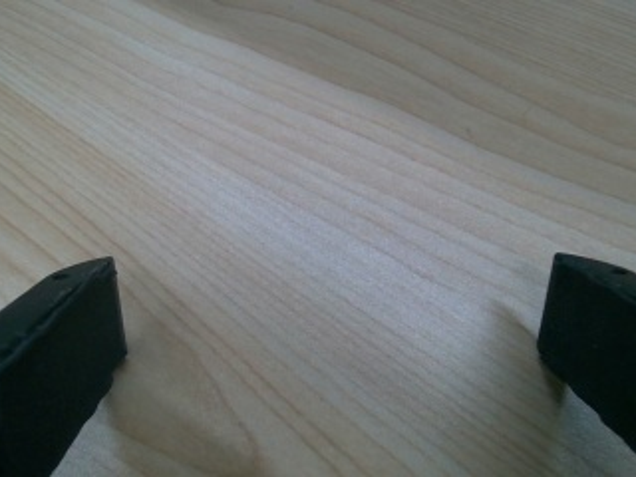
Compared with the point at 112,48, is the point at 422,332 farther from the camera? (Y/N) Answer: N
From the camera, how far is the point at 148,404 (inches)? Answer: 3.6
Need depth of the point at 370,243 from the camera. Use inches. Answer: 4.4
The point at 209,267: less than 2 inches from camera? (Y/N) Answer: N
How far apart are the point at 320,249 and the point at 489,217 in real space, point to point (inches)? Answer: 1.8
